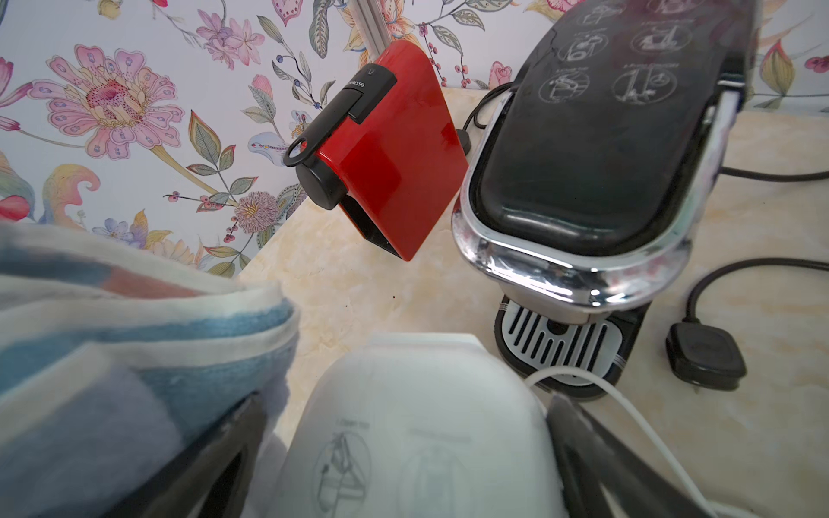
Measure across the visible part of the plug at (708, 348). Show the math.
True size ≈ 4.6 cm
Edges: (696, 384), (716, 327)
Size in the image = √((716 - 696)² + (384 - 327)²) = 60 px
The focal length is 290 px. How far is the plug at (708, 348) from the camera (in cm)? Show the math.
Depth = focal length × true size / size in the image = 290 × 4.6 / 60 = 22.2 cm
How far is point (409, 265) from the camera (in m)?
0.422
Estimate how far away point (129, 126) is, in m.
0.444
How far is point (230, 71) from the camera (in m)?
0.512
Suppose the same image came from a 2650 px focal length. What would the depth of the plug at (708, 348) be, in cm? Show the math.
Depth = focal length × true size / size in the image = 2650 × 4.6 / 60 = 203.2 cm
